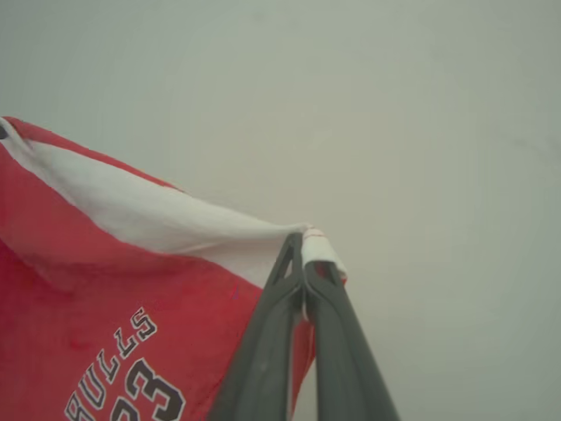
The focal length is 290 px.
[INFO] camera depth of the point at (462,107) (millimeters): 299
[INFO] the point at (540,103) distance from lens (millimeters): 271
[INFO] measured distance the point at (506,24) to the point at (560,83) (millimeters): 85
